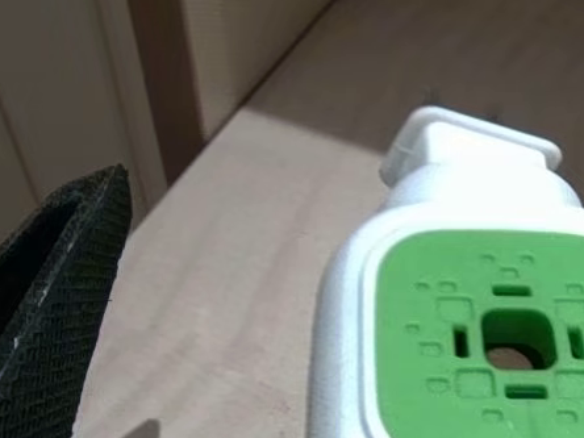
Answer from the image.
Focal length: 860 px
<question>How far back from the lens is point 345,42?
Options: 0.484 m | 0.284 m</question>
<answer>0.284 m</answer>
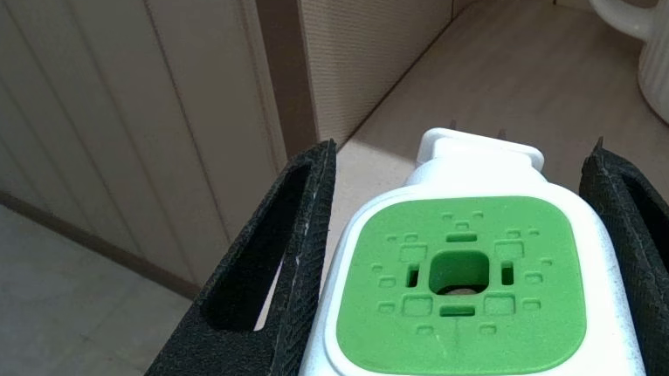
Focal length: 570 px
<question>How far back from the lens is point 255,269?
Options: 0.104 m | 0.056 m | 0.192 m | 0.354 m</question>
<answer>0.104 m</answer>
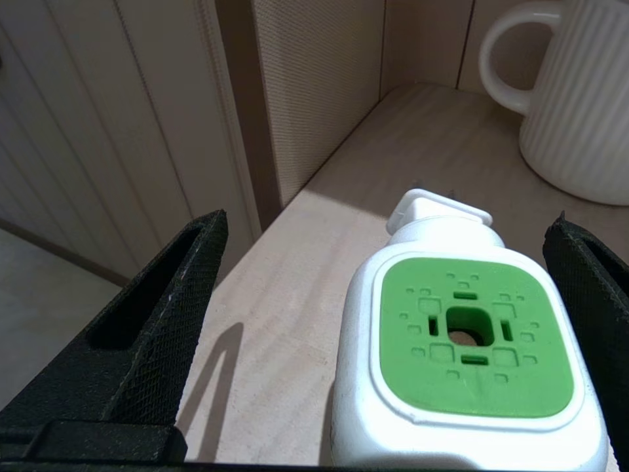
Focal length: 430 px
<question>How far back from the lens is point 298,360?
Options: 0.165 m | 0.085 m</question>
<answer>0.165 m</answer>
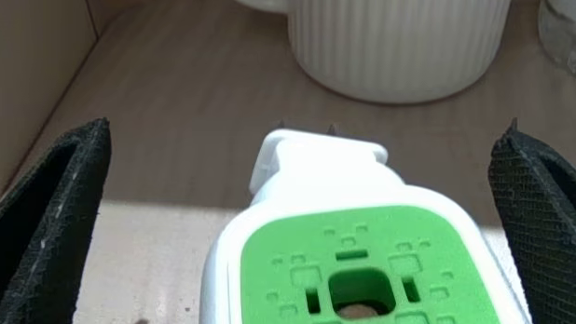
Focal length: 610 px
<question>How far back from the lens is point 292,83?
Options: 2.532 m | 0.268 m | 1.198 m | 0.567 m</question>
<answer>0.268 m</answer>
